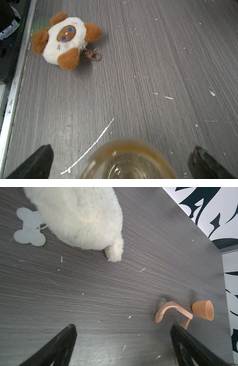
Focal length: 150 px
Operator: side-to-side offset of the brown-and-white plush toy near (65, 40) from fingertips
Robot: Left: 3.2 in
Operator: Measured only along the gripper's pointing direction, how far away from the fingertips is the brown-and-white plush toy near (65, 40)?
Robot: 5.0 in
